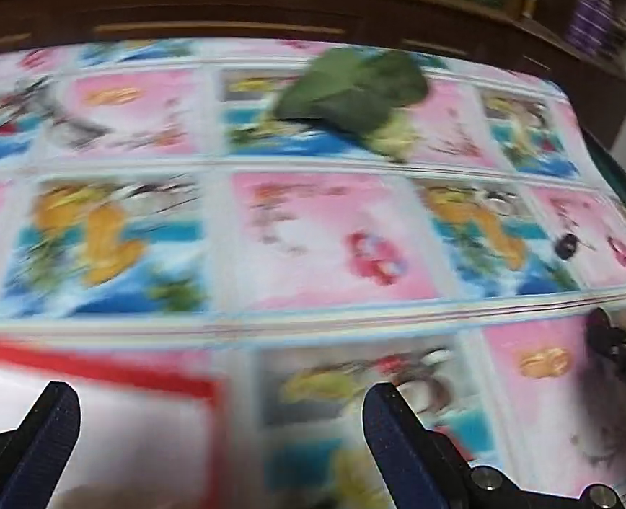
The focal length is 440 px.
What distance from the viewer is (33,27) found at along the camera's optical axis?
2.811ft

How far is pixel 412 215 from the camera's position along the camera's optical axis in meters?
0.317

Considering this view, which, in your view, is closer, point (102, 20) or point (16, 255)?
point (16, 255)

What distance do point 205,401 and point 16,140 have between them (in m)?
0.277

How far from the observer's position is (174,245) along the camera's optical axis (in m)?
0.254

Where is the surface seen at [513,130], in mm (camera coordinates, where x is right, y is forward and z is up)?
(228, 449, 135)

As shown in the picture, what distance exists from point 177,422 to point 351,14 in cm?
112.3

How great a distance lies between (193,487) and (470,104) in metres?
0.442

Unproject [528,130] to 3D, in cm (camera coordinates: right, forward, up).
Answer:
(25.4, 45.7, 13.9)

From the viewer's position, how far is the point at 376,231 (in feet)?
0.975

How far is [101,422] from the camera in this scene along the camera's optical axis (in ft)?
0.547

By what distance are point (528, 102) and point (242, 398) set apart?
0.476 m

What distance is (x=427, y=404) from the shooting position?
215mm

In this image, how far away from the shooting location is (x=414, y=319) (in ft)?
0.824

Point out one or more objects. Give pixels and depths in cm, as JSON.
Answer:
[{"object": "red-rimmed tray", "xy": [25, 358], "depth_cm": 16.1}]

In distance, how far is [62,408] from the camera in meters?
0.093

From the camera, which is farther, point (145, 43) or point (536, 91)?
point (536, 91)

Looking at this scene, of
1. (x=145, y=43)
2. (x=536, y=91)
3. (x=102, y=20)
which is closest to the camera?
(x=145, y=43)
